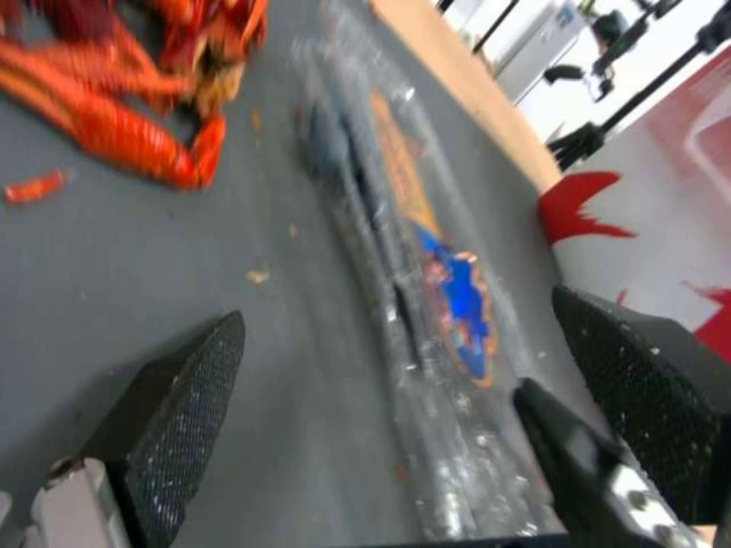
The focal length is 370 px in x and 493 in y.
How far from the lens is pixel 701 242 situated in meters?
0.343

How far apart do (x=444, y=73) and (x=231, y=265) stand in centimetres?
39.9

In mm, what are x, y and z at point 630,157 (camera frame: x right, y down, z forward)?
(308, -104, 423)

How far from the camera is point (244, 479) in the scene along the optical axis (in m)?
0.114

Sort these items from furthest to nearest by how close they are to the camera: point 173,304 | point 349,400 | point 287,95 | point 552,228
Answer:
point 552,228
point 287,95
point 349,400
point 173,304

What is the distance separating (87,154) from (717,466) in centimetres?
17.1

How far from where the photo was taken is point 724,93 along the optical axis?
35.8 centimetres

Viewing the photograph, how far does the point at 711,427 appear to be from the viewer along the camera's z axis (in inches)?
2.56

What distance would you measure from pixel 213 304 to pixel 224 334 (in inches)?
0.88

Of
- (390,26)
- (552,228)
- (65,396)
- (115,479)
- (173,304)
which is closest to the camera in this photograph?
(115,479)

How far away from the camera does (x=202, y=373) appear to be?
0.095 m

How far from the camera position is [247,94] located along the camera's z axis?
18.3cm

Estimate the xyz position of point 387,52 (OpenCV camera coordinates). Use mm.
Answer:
(22, -159, 347)

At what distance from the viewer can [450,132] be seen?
38.0cm

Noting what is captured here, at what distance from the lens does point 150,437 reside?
73mm

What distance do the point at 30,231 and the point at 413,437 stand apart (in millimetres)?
148

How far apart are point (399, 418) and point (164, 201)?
0.118 metres

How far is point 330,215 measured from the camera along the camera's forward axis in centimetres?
19.2

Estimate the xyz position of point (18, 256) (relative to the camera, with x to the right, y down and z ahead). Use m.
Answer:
(-0.091, -0.004, 0.096)

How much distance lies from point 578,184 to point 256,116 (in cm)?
43.6

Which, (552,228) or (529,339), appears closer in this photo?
(529,339)

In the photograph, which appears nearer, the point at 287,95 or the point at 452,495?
the point at 452,495

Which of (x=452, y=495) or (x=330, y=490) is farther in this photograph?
(x=452, y=495)
